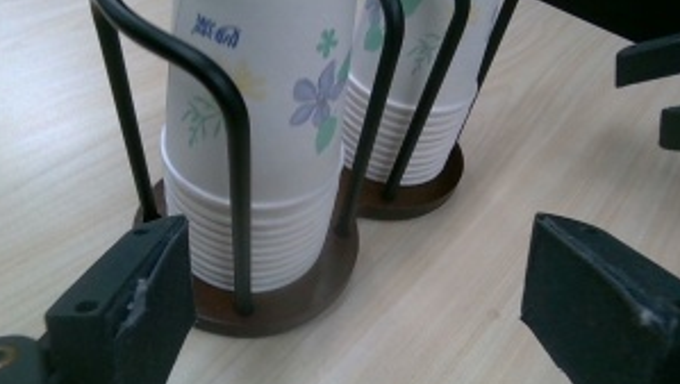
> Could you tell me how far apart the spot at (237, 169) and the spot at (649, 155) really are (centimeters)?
about 34.4 centimetres
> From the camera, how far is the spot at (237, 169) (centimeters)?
about 14.0 centimetres
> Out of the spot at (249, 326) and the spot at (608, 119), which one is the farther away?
the spot at (608, 119)
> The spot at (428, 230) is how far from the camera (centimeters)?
about 27.1 centimetres
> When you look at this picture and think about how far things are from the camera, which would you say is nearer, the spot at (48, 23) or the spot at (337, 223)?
the spot at (337, 223)
